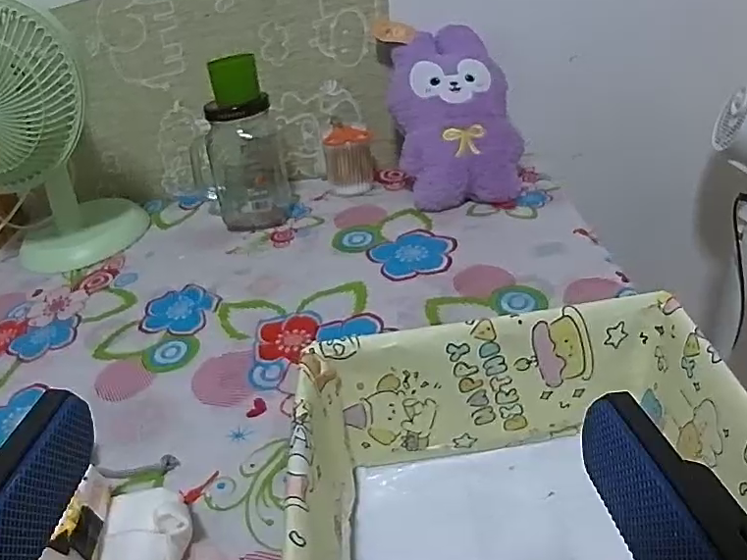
**Figure out whether the yellow cartoon-print box or the green lid is nearer the camera.**
The yellow cartoon-print box

**I'm about to grab the purple plush bunny. How wide is it?**
119mm

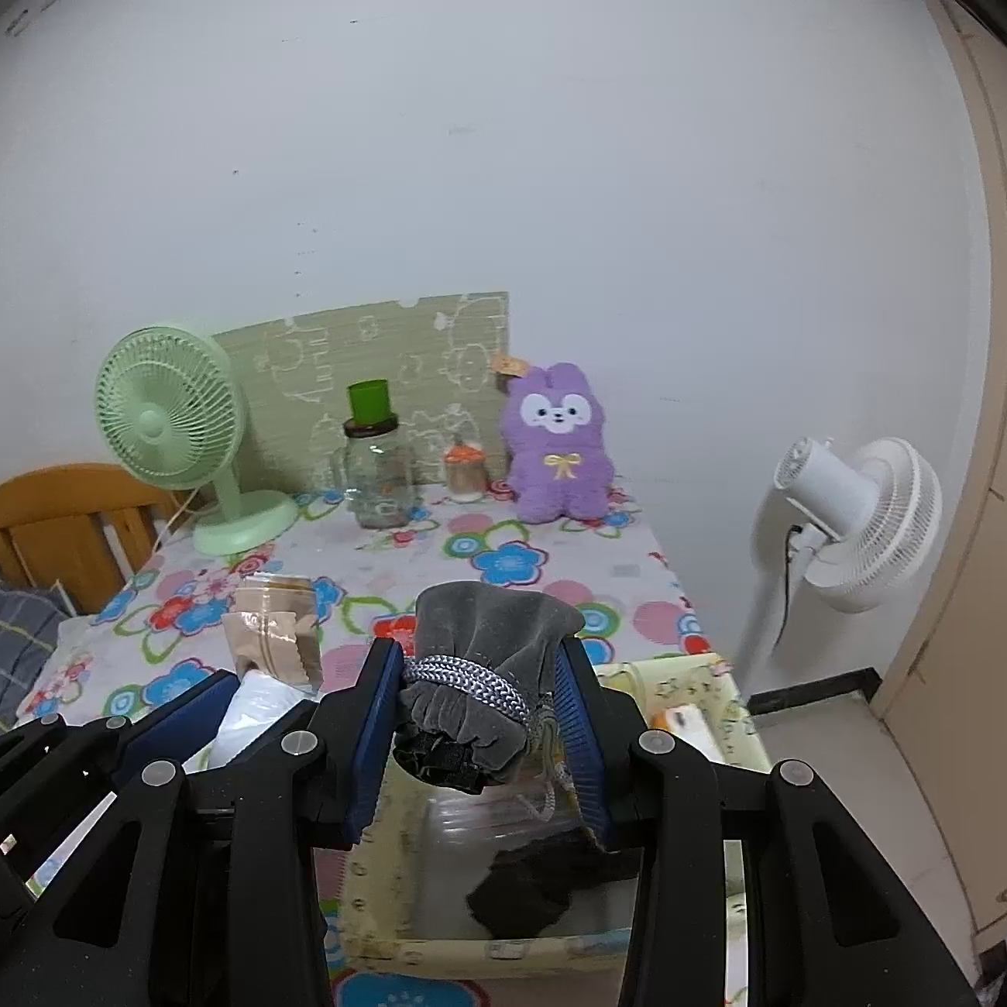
**Figure out whether the grey drawstring pouch or the purple plush bunny is nearer the camera.**
The grey drawstring pouch

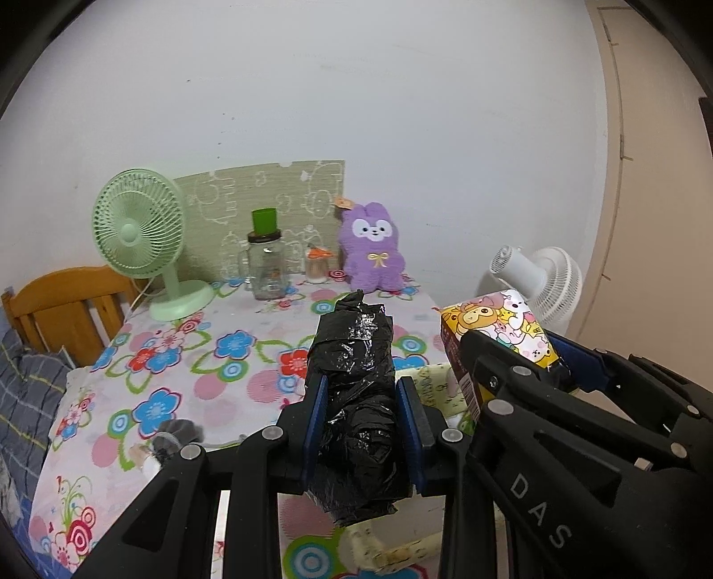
**Figure out whether the green desk fan or the purple plush rabbit is nearer the camera.**
The green desk fan

